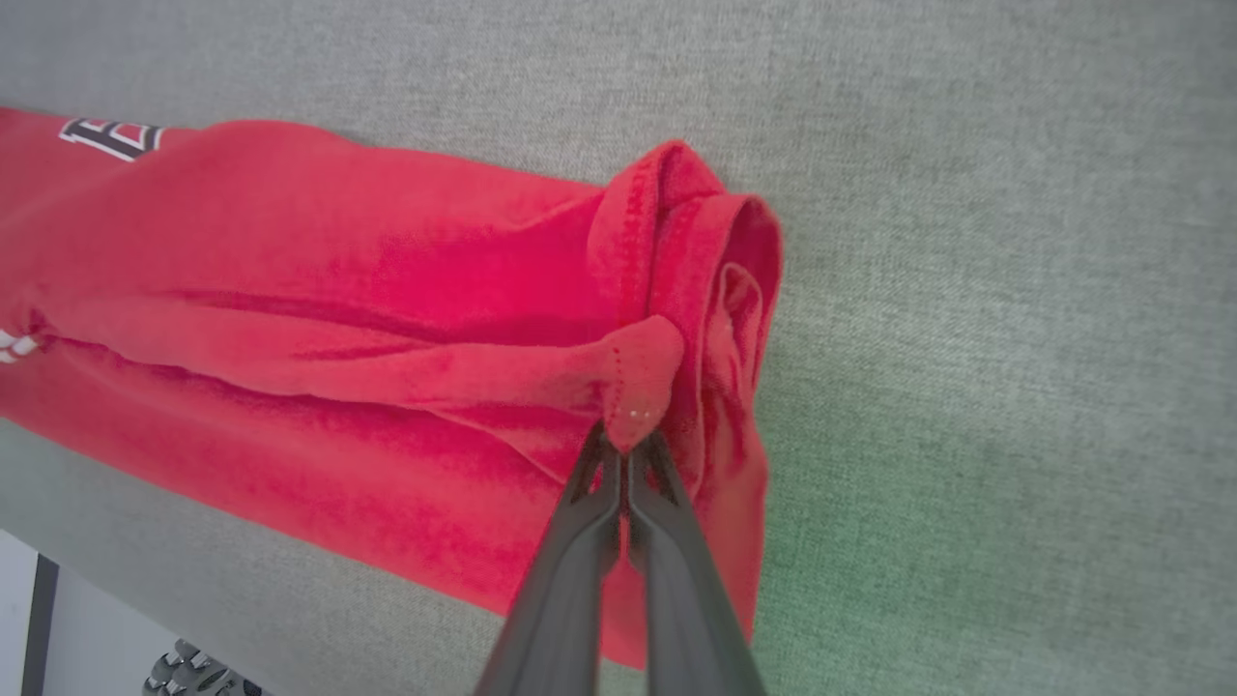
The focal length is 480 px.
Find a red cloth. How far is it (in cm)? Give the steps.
Location: (345, 325)
Endpoints: (365, 562), (393, 149)
Apparent size = sqrt((393 - 365)**2 + (562 - 149)**2) = 414 px
Actual size ~ 12.8 cm
Distance from the camera = focal length * actual size / apparent size = 480 * 12.8 / 414 = 14.8 cm
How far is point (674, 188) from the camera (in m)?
0.11
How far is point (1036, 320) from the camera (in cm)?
10.5
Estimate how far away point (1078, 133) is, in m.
0.10
